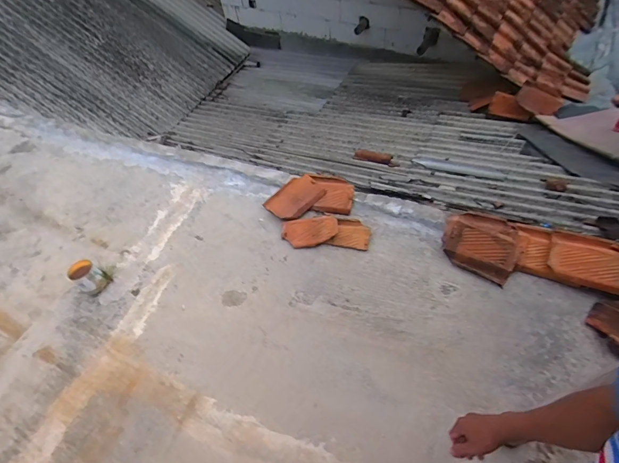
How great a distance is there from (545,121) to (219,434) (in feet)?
8.537

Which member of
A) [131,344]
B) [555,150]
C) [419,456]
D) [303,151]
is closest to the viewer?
[419,456]

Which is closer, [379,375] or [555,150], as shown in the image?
[379,375]

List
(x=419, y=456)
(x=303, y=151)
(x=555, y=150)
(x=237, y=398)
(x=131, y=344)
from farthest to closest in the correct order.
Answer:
(x=303, y=151)
(x=555, y=150)
(x=131, y=344)
(x=237, y=398)
(x=419, y=456)

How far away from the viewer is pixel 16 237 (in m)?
1.902

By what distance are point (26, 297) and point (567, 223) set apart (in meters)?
2.818

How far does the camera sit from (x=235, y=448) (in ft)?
4.023

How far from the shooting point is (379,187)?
243.8 cm

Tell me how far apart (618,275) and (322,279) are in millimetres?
1171

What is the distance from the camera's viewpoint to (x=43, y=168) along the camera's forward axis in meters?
2.219

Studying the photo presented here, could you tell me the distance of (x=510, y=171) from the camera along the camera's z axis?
2.204 meters

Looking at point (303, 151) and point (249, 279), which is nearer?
point (249, 279)

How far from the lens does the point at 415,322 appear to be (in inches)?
56.59

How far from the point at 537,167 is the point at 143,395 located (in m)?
2.479

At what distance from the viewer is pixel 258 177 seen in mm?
2012

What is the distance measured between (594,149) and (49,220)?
125.30 inches

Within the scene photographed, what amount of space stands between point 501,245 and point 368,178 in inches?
48.23

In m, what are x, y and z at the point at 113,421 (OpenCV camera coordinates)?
(-0.766, 0.745, 1.344)

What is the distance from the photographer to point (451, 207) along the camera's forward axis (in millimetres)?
2153

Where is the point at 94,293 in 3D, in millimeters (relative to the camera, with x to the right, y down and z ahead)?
(-1036, 301, 1656)

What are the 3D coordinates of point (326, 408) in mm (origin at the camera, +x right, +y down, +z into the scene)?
(63, 663, 1286)

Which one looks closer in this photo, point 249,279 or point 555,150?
point 249,279

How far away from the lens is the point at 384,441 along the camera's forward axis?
1.213 metres
